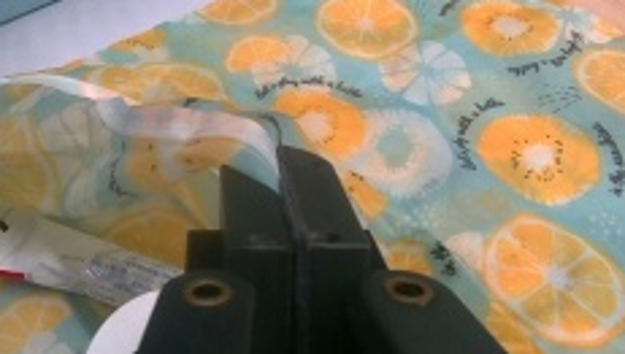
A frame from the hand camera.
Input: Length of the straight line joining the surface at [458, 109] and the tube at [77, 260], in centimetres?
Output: about 17.8 cm
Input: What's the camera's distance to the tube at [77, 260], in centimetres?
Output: about 20.2 cm
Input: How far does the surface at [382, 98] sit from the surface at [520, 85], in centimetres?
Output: about 6.3 cm
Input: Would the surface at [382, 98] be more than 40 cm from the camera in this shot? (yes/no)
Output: no
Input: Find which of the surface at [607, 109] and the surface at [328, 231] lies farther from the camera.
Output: the surface at [607, 109]
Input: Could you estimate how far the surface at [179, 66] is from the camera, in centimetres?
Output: about 28.3 cm
